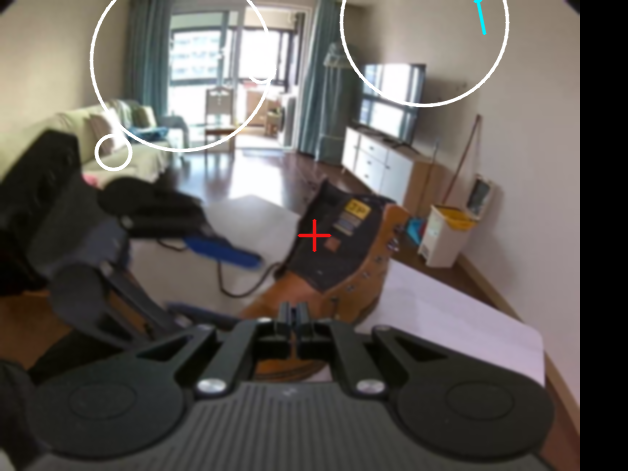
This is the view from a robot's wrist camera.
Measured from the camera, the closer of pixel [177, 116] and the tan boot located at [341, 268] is the tan boot located at [341, 268].
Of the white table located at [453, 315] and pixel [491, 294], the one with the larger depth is pixel [491, 294].
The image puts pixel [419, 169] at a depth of 1.8 m.
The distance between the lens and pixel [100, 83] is 2.1 m.
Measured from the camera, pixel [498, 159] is 1.3 m away.
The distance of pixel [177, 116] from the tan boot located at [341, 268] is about 3.6 m.
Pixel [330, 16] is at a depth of 2.6 m.
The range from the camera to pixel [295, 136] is 3.8 m.
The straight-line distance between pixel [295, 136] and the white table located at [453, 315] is 3.8 m.
